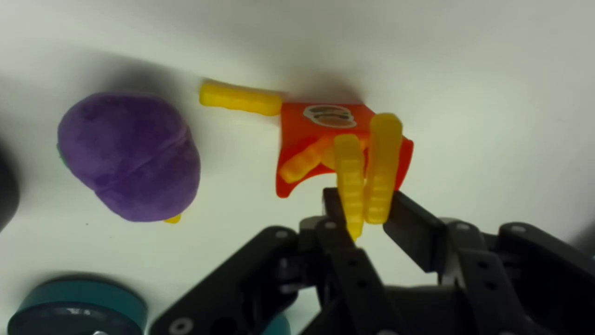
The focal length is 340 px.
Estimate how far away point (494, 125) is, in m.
0.272
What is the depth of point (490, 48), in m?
0.232
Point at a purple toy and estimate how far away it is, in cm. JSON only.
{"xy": [127, 156], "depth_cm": 18.0}
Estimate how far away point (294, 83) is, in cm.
22.9
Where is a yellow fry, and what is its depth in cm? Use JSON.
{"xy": [302, 162], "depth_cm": 19.9}
